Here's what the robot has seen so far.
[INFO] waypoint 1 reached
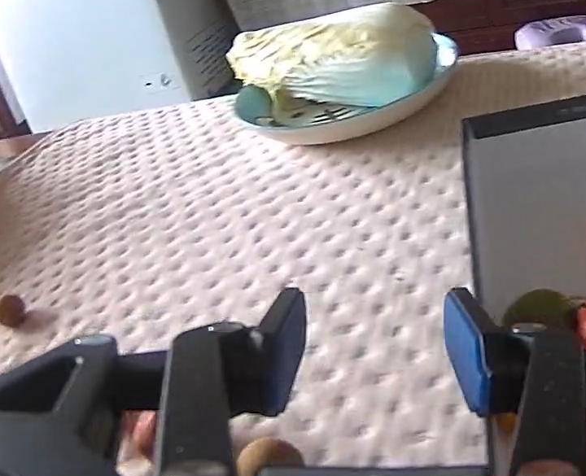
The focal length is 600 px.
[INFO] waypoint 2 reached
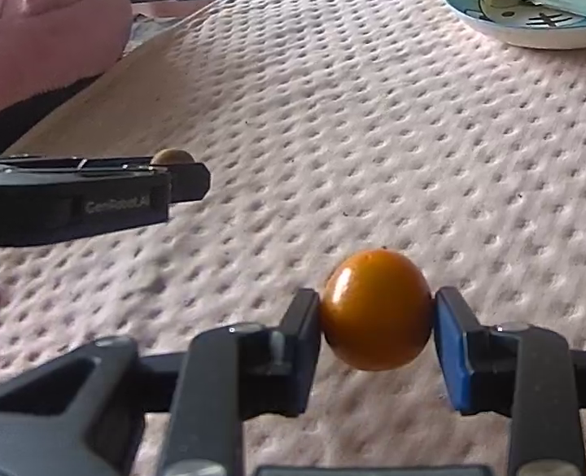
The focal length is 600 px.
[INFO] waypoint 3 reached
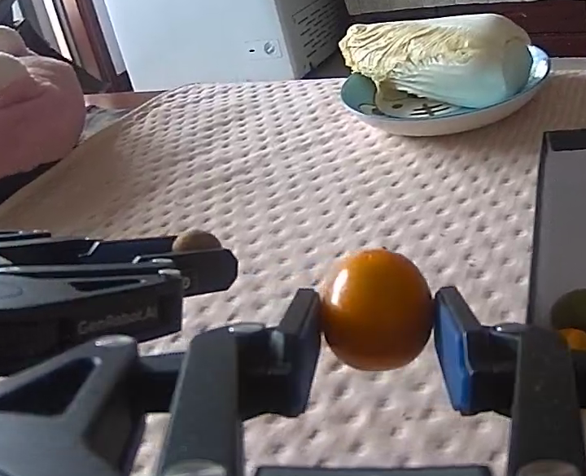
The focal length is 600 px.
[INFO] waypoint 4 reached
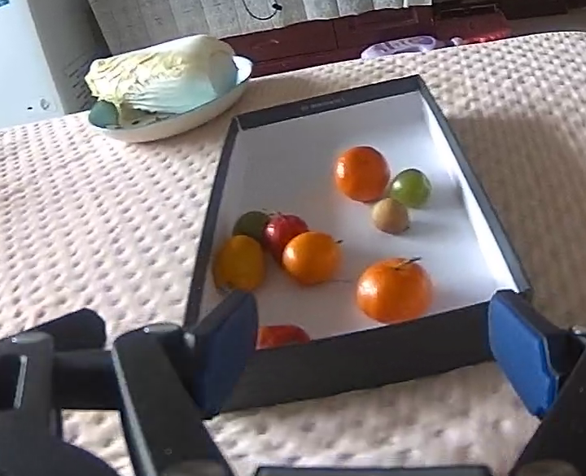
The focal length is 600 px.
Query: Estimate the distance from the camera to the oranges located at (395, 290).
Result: 313 mm.
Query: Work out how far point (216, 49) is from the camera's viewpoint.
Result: 638 mm.
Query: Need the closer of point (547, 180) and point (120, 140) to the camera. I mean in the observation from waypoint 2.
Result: Point (547, 180).
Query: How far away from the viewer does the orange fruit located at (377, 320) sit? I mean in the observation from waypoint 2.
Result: 127 mm.
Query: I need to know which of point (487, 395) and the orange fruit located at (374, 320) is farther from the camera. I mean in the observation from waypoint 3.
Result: The orange fruit located at (374, 320).
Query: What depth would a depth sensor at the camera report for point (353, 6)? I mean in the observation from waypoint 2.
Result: 572 mm.
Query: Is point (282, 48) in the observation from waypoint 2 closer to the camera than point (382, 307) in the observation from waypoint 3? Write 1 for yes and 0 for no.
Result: 0
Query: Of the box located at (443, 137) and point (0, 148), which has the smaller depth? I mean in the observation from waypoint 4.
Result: The box located at (443, 137).
